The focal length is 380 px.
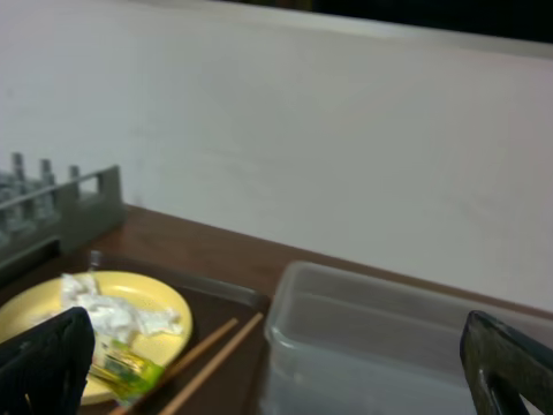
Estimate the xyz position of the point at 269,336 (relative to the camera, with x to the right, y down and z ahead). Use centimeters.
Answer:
(-0.6, 9.6, 28.0)

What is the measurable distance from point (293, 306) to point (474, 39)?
0.444 meters

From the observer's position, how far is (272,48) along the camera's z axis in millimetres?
574

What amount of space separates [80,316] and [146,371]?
24.7 cm

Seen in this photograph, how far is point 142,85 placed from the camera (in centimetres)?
64.2

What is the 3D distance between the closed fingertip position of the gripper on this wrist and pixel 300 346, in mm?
184

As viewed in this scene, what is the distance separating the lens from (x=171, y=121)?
2.125 feet

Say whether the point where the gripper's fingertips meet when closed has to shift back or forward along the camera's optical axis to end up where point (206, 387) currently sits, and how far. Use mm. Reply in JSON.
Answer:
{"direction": "forward", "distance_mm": 243}

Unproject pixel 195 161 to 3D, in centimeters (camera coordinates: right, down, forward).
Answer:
(-14.4, -8.0, 65.9)

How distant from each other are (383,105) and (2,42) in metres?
0.697

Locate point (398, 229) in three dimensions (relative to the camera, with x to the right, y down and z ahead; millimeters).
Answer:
(198, 36, 611)

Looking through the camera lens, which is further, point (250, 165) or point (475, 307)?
point (250, 165)

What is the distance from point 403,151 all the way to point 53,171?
2.170 ft

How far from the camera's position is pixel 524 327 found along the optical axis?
360mm

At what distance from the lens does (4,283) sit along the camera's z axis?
1.377 feet

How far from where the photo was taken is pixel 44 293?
1.309 ft

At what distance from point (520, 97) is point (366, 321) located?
15.03 inches

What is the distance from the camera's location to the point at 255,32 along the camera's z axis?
1.882 ft

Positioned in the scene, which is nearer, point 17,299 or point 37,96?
point 17,299

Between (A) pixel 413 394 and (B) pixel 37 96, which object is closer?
(A) pixel 413 394

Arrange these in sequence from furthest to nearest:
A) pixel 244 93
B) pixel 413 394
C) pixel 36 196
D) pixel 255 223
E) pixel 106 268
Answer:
1. pixel 255 223
2. pixel 244 93
3. pixel 106 268
4. pixel 36 196
5. pixel 413 394

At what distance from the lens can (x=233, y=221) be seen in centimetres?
67.5

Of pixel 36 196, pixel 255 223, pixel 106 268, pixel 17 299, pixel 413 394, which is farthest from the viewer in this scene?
pixel 255 223

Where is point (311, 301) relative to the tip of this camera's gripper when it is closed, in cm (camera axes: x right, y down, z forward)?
(3.8, 6.3, 29.4)

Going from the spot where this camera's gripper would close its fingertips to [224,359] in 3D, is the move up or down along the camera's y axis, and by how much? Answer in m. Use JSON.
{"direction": "down", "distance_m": 0.118}

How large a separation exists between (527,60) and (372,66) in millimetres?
201

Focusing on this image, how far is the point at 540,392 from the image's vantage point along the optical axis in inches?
2.51
